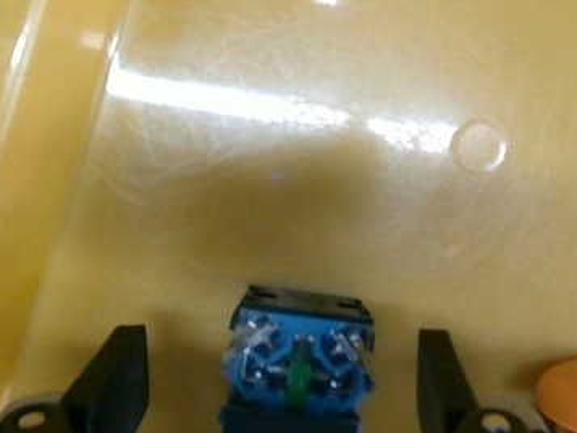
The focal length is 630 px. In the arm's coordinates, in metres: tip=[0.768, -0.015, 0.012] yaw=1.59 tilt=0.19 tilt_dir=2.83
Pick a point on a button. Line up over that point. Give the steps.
Button: pixel (296, 395)
Spot straight below the gripper: (286, 358)
Error right in the picture ~ 0.003 m
Error up in the picture ~ -0.004 m
Picture right, in the arm's axes = (cos(yaw), sin(yaw)) = (cos(1.59), sin(1.59)) = (-0.019, 1.000)
Picture up, in the arm's axes = (-sin(yaw), cos(yaw)) = (-1.000, -0.019)
Move = error right * picture right + error up * picture up = 0.003 * (-0.019, 1.000) + (-0.004) * (-1.000, -0.019) = (0.004, 0.003) m
Target = tip + move = (0.768, -0.015) + (0.004, 0.003) = (0.772, -0.012) m
Distance to move = sqrt(0.004**2 + 0.003**2) = 0.005 m
Already lined up (within 0.02 m)? 0.005 < 0.02, so yes
